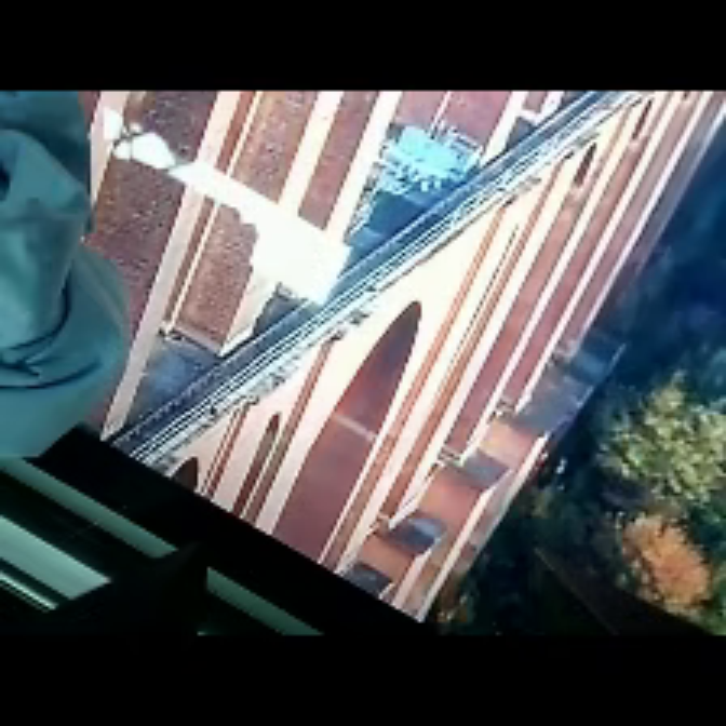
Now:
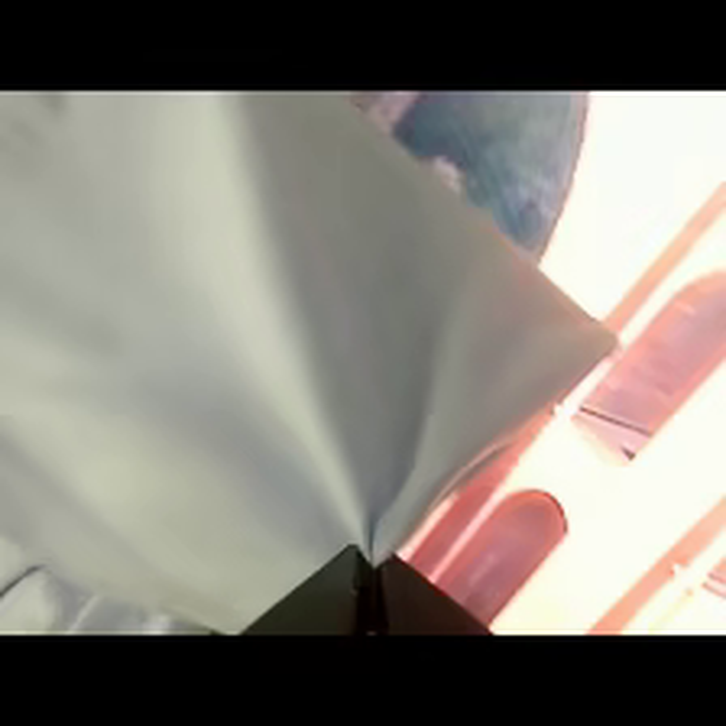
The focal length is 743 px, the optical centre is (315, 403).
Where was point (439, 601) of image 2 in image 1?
on the gripper
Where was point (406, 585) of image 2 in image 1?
on the gripper
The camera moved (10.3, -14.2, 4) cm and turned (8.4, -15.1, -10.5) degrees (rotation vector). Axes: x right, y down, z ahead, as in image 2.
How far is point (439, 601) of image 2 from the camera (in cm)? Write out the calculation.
Match in image 1: it moves with the camera, so can't triangulate
Depth ≈ 13.0 cm
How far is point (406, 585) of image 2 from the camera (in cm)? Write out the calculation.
Match in image 1: it moves with the camera, so can't triangulate
Depth ≈ 13.9 cm
